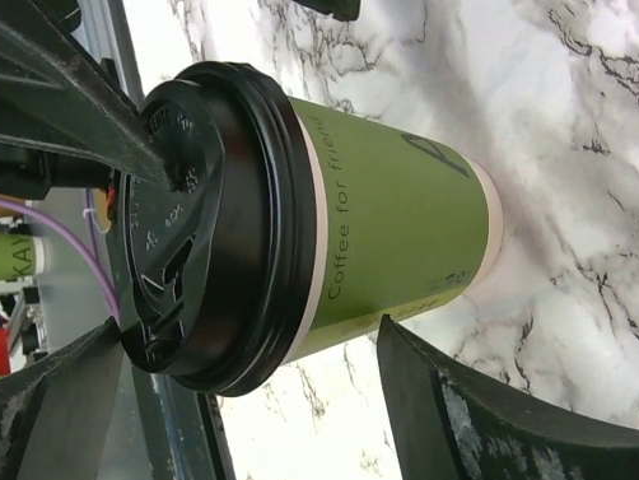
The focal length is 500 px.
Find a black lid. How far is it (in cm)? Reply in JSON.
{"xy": [220, 251], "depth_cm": 10.5}
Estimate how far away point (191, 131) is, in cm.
12.2
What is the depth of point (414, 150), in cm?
15.0
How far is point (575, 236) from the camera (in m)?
0.161
